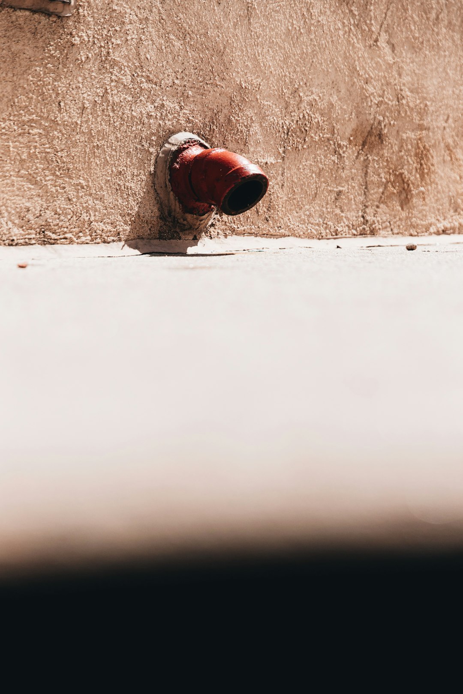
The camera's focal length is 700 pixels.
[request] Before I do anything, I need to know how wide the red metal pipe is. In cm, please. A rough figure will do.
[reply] 9
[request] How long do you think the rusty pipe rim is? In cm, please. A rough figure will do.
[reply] 8
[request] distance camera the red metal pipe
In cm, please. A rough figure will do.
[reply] 97
